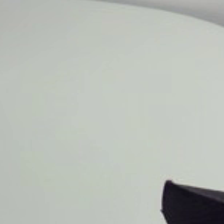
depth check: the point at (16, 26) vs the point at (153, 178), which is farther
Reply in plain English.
It's the point at (16, 26).
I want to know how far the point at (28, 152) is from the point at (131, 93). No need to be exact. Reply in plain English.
About 7 inches.
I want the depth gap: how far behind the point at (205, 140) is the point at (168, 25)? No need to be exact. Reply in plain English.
About 9 inches.
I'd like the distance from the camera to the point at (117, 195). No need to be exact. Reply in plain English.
14 inches or so.
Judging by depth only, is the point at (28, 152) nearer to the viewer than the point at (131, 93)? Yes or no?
Yes.
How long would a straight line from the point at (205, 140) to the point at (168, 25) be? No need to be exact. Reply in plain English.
Best guess: 12 inches.
